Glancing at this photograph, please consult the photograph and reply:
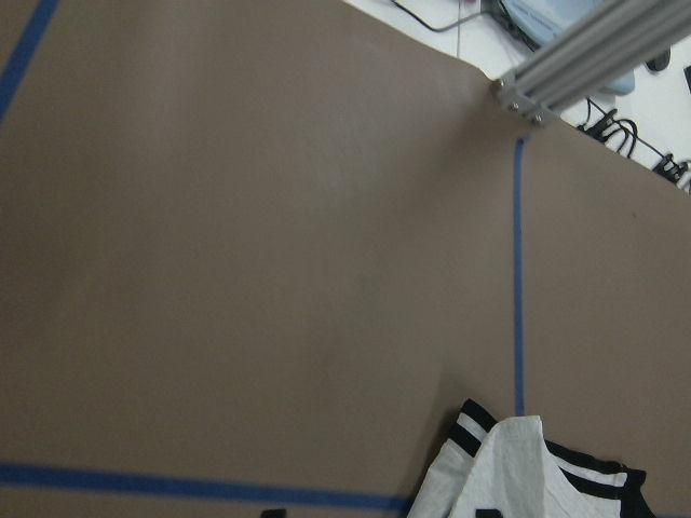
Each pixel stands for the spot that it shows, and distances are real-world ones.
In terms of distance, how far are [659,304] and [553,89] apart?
26.8 cm

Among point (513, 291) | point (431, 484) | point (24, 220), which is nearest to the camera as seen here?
point (24, 220)

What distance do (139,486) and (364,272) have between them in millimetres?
185

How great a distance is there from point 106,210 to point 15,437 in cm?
11.8

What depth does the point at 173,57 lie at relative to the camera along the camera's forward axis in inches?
12.05

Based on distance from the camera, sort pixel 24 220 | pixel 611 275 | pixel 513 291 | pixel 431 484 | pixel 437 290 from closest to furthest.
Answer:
pixel 24 220 < pixel 431 484 < pixel 437 290 < pixel 513 291 < pixel 611 275

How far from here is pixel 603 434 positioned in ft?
1.48

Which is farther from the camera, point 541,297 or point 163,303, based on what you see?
point 541,297

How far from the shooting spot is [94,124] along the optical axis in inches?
10.85

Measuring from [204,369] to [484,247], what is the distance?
0.25 meters

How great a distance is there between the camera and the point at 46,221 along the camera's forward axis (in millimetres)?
255

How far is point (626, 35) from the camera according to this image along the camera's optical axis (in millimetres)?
386

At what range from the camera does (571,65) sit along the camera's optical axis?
1.363 ft

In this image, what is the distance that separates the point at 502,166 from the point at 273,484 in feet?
1.05

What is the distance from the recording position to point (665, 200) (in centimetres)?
58.1

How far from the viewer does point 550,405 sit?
423 mm

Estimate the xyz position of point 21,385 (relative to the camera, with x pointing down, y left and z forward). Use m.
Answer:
(0.059, 0.155, 0.238)

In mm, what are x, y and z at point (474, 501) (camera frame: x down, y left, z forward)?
(163, -88, 342)

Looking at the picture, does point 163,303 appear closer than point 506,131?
Yes

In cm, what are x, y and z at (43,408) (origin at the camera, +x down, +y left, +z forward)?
(7.1, 14.6, 24.1)

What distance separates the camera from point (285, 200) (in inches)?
12.94

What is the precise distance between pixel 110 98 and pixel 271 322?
158 millimetres
